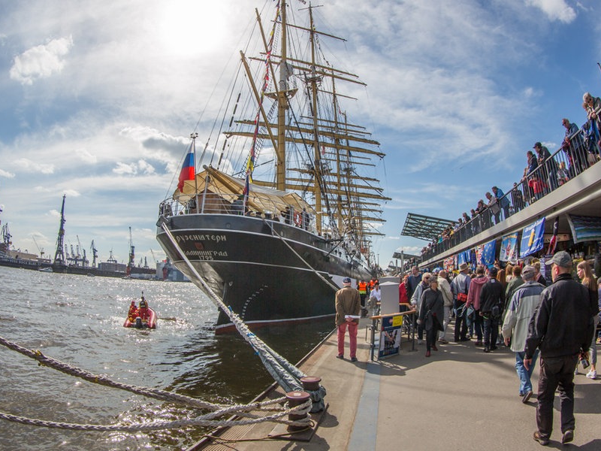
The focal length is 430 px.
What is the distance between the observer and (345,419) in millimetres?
4846

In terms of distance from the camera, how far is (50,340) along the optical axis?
14093 millimetres

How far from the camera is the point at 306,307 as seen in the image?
19127 millimetres

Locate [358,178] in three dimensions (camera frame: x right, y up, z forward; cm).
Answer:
(751, 608, 5561)

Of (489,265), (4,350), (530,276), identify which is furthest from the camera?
(489,265)

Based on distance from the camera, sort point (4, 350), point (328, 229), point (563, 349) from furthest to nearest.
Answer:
point (328, 229) → point (4, 350) → point (563, 349)

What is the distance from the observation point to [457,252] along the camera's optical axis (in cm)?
2382

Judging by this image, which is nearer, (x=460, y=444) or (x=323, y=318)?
(x=460, y=444)

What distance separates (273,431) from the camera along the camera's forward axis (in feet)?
14.7

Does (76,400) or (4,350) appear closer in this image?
(76,400)

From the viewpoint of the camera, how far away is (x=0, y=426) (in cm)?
660

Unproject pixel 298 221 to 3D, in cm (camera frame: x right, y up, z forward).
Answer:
(-9, 17, 1799)

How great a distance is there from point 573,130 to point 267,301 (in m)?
11.6

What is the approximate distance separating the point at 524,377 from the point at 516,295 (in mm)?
1037

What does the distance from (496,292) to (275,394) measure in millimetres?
5033

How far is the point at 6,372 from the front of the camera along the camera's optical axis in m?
9.57

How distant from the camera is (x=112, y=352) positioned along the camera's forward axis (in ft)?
42.0

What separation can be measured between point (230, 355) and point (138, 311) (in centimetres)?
813

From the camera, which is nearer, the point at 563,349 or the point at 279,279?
the point at 563,349

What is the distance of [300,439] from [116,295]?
51816mm

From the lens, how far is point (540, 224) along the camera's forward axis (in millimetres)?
11828

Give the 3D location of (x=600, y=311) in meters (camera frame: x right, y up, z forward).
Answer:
(5.20, -1.49, 7.58)

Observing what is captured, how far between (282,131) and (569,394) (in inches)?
940
